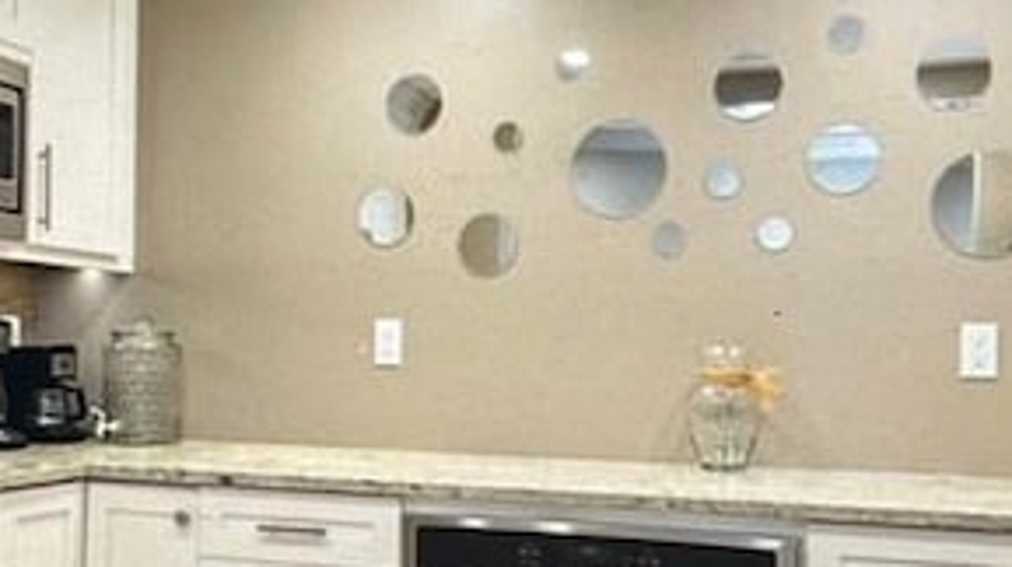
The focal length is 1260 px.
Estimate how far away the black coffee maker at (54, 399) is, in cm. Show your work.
Edges: (48, 343), (48, 443)
Physical size ≈ 26.1 cm
Apparent size = 443 − 343 = 100 px
Depth = focal length × physical size ÷ apparent size = 1260 × 26.1 ÷ 100 = 328.9 cm
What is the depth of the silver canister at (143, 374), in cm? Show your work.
Edges: (143, 319), (143, 445)
Physical size ≈ 34.4 cm
Apparent size = 445 − 319 = 126 px
Depth = focal length × physical size ÷ apparent size = 1260 × 34.4 ÷ 126 = 344.0 cm
